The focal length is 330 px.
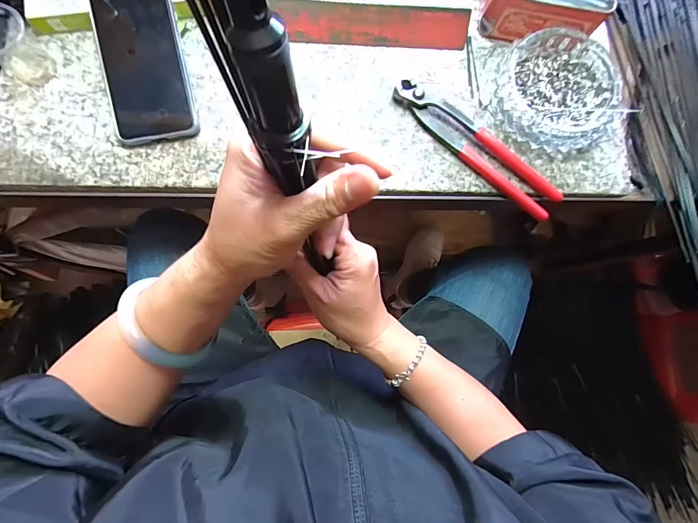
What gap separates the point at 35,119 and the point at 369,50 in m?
0.340

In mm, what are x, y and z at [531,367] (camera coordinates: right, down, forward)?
(554, 321, 1007)

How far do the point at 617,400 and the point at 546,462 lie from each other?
37.98 inches

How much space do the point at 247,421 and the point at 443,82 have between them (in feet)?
1.204

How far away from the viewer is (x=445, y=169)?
1.112 feet

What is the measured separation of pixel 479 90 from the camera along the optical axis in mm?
355

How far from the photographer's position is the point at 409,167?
33.6 centimetres

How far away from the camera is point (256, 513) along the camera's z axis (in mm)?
168

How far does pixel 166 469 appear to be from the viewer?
0.193 m

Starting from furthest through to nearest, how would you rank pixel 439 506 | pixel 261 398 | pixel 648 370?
pixel 648 370 → pixel 261 398 → pixel 439 506

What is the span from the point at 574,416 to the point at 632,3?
955mm

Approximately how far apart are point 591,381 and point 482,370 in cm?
76.9

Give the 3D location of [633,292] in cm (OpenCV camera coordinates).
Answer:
(87.0, 9.3, 101.6)

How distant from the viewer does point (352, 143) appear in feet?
1.104

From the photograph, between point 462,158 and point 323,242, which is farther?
point 462,158

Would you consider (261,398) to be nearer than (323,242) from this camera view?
No

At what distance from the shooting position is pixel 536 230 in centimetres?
99.8

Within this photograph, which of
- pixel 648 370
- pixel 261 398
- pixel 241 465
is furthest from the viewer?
pixel 648 370

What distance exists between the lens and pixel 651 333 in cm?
96.0

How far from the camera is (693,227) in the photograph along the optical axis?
347 millimetres

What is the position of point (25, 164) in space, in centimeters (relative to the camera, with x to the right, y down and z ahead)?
(-30.6, -9.2, 31.3)

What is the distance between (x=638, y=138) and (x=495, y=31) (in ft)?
0.658

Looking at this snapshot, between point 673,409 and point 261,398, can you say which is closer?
point 261,398
